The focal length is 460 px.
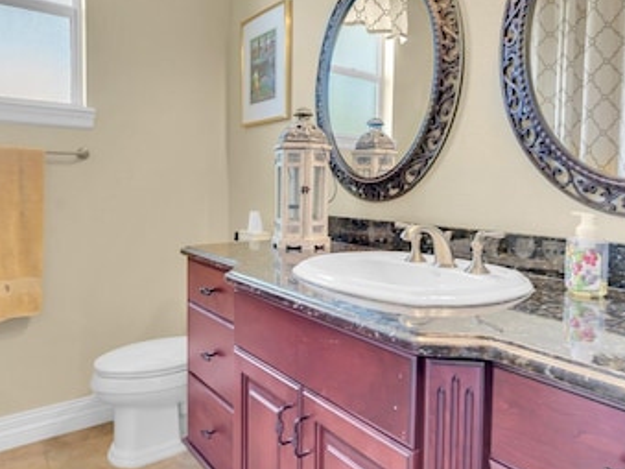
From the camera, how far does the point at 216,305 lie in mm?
1447

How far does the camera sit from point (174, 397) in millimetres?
1878

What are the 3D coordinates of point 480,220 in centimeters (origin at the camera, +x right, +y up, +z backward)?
(47, 4, -127)

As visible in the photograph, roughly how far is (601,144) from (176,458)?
75.0 inches

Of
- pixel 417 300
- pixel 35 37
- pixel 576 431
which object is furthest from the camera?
pixel 35 37

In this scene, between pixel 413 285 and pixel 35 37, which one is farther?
pixel 35 37

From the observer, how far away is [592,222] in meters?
0.93

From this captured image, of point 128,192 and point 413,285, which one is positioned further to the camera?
point 128,192

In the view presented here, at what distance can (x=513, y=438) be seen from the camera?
67cm

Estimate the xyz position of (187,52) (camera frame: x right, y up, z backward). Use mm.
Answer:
(-639, 937, -2299)

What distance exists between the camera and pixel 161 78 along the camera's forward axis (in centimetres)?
224

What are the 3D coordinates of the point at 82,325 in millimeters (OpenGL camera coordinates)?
(-1054, -408, -2164)

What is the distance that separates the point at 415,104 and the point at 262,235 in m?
0.76

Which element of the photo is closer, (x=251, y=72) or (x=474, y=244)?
(x=474, y=244)

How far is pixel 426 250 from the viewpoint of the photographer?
4.57 feet

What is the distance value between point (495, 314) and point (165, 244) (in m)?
1.89

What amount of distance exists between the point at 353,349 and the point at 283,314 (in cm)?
24

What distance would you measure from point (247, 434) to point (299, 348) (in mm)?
372

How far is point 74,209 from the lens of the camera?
2.09 meters

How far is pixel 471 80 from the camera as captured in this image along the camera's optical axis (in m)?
1.26

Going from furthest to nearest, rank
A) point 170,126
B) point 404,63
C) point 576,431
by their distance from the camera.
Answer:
point 170,126 → point 404,63 → point 576,431

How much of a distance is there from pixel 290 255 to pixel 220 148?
124 centimetres

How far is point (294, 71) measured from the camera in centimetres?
194
